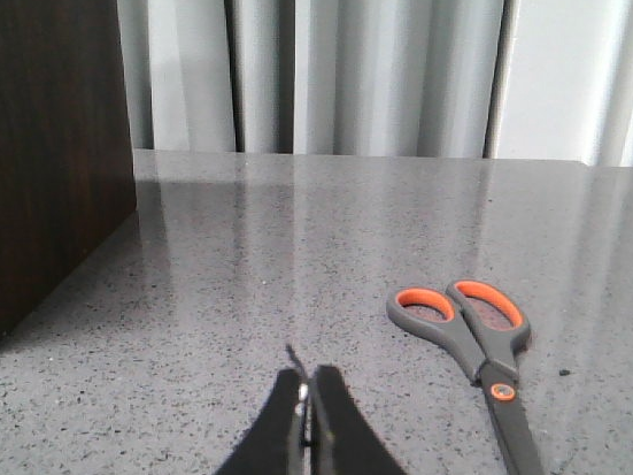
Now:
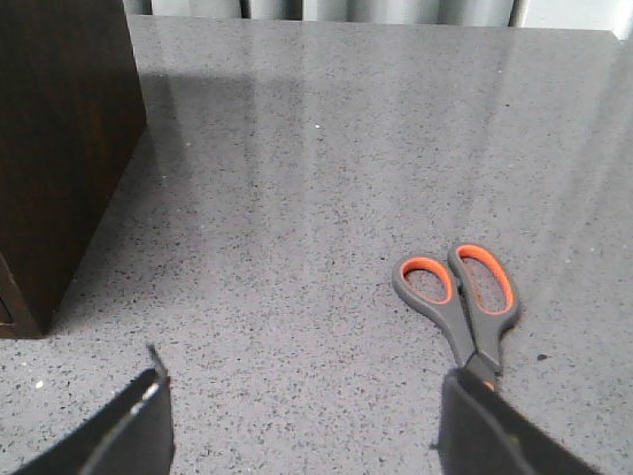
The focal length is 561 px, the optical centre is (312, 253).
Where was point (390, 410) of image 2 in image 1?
[392, 417]
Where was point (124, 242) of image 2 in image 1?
[96, 284]
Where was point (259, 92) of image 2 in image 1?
[249, 192]
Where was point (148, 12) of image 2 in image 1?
[150, 147]
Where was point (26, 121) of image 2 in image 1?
[13, 118]
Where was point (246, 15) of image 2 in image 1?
[240, 150]
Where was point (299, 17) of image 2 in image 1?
[289, 151]
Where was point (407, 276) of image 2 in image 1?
[403, 306]
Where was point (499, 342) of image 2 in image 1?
[513, 355]
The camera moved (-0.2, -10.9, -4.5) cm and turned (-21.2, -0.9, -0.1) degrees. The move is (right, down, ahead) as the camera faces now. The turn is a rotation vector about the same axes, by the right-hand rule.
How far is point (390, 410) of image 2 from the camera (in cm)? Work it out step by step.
In image 1: (392, 417)
Lens distortion: small
Corrected for the turn = (392, 417) rotated by (21.2, 0.9, 0.1) degrees = (398, 205)
Disparity in y = 205 - 410 = -205 px
Pixels from centre = 205 - 253 = -48 px
Depth = (focal length * move down - pixels from centre * move ahead) / disparity = (561 * (-10.9) - (-48) * (-4.5)) / (-205) = (-6114.9 - 216) / (-205) = -6330.9 / (-205) = 30.9 cm
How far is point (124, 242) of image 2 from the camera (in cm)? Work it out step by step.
In image 1: (96, 284)
Lens distortion: small
Corrected for the turn = (96, 284) rotated by (21.2, 0.9, 0.1) degrees = (96, 70)
Disparity in y = 70 - 242 = -172 px
Pixels from centre = 70 - 253 = -183 px
Depth = (focal length * move down - pixels from centre * move ahead) / disparity = (561 * (-10.9) - (-183) * (-4.5)) / (-172) = (-6114.9 - 823.5) / (-172) = -6938.4 / (-172) = 40.3 cm
